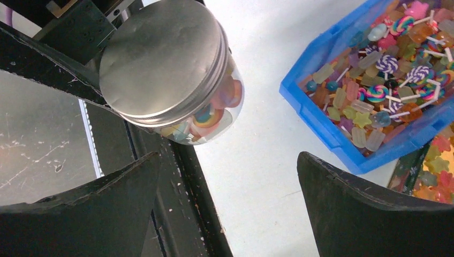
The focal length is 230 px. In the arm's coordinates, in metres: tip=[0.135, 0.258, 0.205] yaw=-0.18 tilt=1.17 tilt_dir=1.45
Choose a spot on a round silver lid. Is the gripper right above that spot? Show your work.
Round silver lid: pixel (159, 59)
Going straight down, the gripper lands at: (247, 178)
Offset right in the image ≈ -0.035 m
Offset up in the image ≈ 0.051 m
Image right, in the arm's axes = (cos(yaw), sin(yaw)) = (cos(-0.18), sin(-0.18)) = (0.984, -0.179)
Image up, in the arm's axes = (-sin(yaw), cos(yaw)) = (0.179, 0.984)
Move = offset right × image right + offset up × image up = -0.035 × (0.984, -0.179) + 0.051 × (0.179, 0.984) = (-0.025, 0.056) m
Target = tip + move = (0.135, 0.258) + (-0.025, 0.056) = (0.110, 0.314) m
Length of the move = √((-0.025)² + 0.056²) = 0.061 m
Lined up (within 0.02 m)? 0.061 ≥ 0.02, so no
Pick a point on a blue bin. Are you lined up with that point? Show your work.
Blue bin: pixel (324, 49)
Going straight down, the gripper lands at: (247, 178)
Offset right in the image ≈ 0.101 m
Offset up in the image ≈ 0.140 m
Image right, in the arm's axes = (cos(yaw), sin(yaw)) = (cos(-0.18), sin(-0.18)) = (0.984, -0.179)
Image up, in the arm's axes = (-sin(yaw), cos(yaw)) = (0.179, 0.984)
Move = offset right × image right + offset up × image up = 0.101 × (0.984, -0.179) + 0.140 × (0.179, 0.984) = (0.124, 0.120) m
Target = tip + move = (0.135, 0.258) + (0.124, 0.120) = (0.259, 0.378) m
Length of the move = √(0.124² + 0.120²) = 0.173 m
Lined up (within 0.02 m)? 0.173 ≥ 0.02, so no
